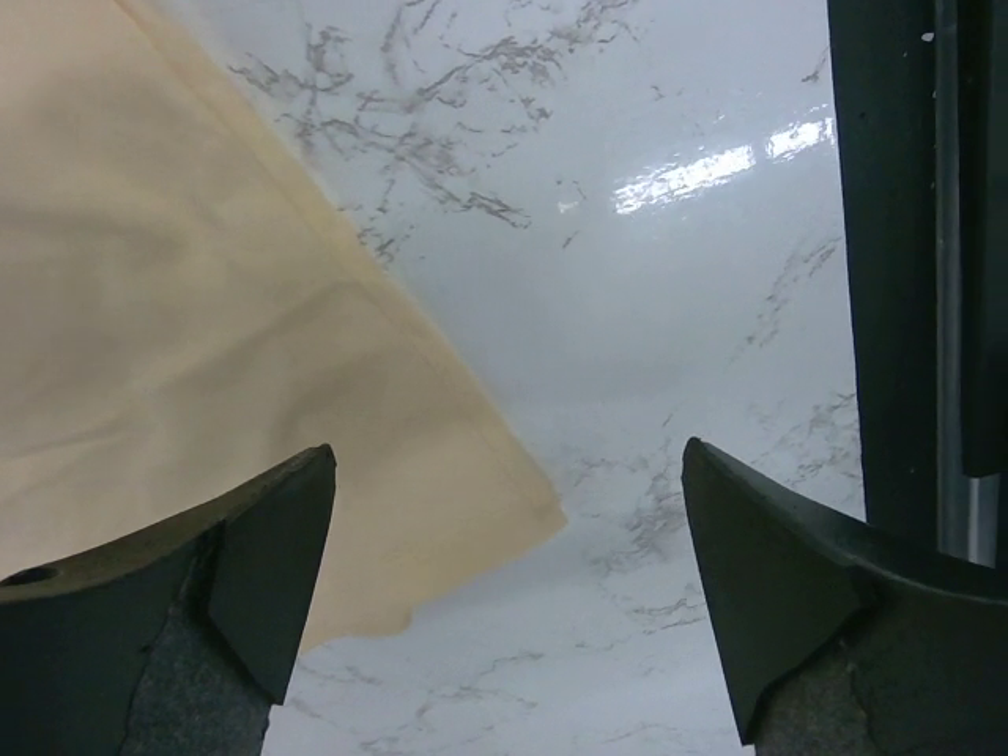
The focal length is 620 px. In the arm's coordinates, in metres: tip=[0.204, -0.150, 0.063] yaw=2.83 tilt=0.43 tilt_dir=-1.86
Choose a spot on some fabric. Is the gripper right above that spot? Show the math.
Fabric: pixel (200, 322)
Spot straight below the gripper: (509, 364)
Error right in the image ≈ -0.093 m
Error up in the image ≈ 0.016 m
Image right, in the arm's axes = (cos(yaw), sin(yaw)) = (cos(2.83), sin(2.83)) = (-0.952, 0.307)
Image up, in the arm's axes = (-sin(yaw), cos(yaw)) = (-0.307, -0.952)
Move = error right · image right + error up · image up = -0.093 · (-0.952, 0.307) + 0.016 · (-0.307, -0.952) = (0.084, -0.044) m
Goal = tip + move = (0.204, -0.150) + (0.084, -0.044) = (0.288, -0.194) m
Length of the move = √(0.084² + (-0.044)²) = 0.095 m
Lined up (within 0.02 m)? 0.095 ≥ 0.02, so no
